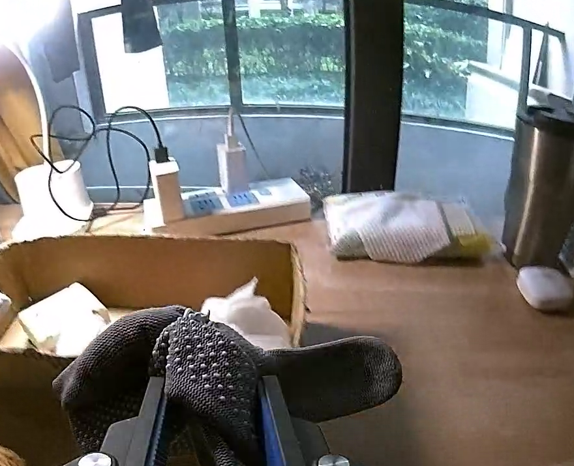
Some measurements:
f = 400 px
How far apart, point to point, are point (359, 416) and point (360, 10) in centimetres? Answer in JSON. -> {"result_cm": 45.4}
What's the z-distance of point (109, 268) from the camera in centimetres? Answer in JSON. -> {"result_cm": 31.1}
From the camera, how far is point (360, 10) in centimetres? Answer in JSON. -> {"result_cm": 45.1}
depth check: point (175, 355) beyond point (359, 416)? Answer in JSON. -> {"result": false}
Tell me: point (231, 334) or point (276, 199), which is nearer the camera? Answer in JSON. -> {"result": "point (231, 334)"}
Estimate how far from the lens point (10, 136) is. [centimetres] Answer in JSON. -> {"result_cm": 45.0}
